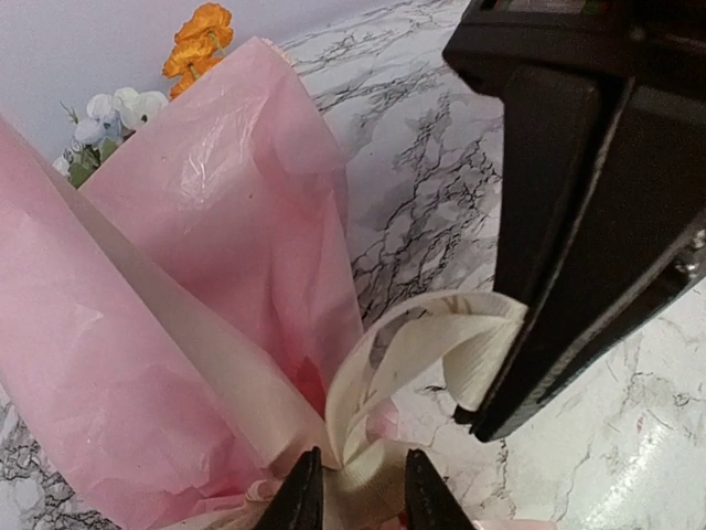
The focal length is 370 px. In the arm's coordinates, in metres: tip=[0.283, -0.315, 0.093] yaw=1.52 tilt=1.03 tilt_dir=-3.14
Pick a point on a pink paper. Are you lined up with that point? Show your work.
Pink paper: pixel (221, 221)
Spot straight below the gripper: (363, 466)
Offset right in the picture: about -0.081 m
Offset up in the picture: about 0.126 m
Picture right, in the arm's axes = (cos(yaw), sin(yaw)) = (cos(1.52), sin(1.52)) = (0.051, 0.999)
Picture up, in the arm's axes = (-sin(yaw), cos(yaw)) = (-0.999, 0.051)
Move = offset right * picture right + offset up * picture up = -0.081 * (0.051, 0.999) + 0.126 * (-0.999, 0.051) = (-0.130, -0.074) m
New position = tip + move = (0.283, -0.315) + (-0.130, -0.074) = (0.153, -0.389) m
Distance to move = sqrt((-0.130)^2 + (-0.074)^2) = 0.150 m
Lined up (within 0.02 m)? 0.150 >= 0.02, so no
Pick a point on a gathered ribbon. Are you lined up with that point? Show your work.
Gathered ribbon: pixel (408, 341)
Spot straight below the gripper: (363, 466)
Offset right in the picture: about 0.014 m
Offset up in the picture: about 0.024 m
Picture right, in the arm's axes = (cos(yaw), sin(yaw)) = (cos(1.52), sin(1.52)) = (0.051, 0.999)
Picture up, in the arm's axes = (-sin(yaw), cos(yaw)) = (-0.999, 0.051)
Move = offset right * picture right + offset up * picture up = 0.014 * (0.051, 0.999) + 0.024 * (-0.999, 0.051) = (-0.023, 0.015) m
New position = tip + move = (0.283, -0.315) + (-0.023, 0.015) = (0.260, -0.300) m
Distance to move = sqrt((-0.023)^2 + 0.015^2) = 0.027 m
Lined up (within 0.02 m)? 0.027 >= 0.02, so no
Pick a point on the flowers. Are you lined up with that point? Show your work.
Flowers: pixel (196, 39)
Spot straight below the gripper: (363, 466)
Offset right in the picture: about -0.170 m
Offset up in the picture: about 0.372 m
Picture right, in the arm's axes = (cos(yaw), sin(yaw)) = (cos(1.52), sin(1.52)) = (0.051, 0.999)
Picture up, in the arm's axes = (-sin(yaw), cos(yaw)) = (-0.999, 0.051)
Move = offset right * picture right + offset up * picture up = -0.170 * (0.051, 0.999) + 0.372 * (-0.999, 0.051) = (-0.380, -0.151) m
New position = tip + move = (0.283, -0.315) + (-0.380, -0.151) = (-0.097, -0.466) m
Distance to move = sqrt((-0.380)^2 + (-0.151)^2) = 0.409 m
Lined up (within 0.02 m)? 0.409 >= 0.02, so no
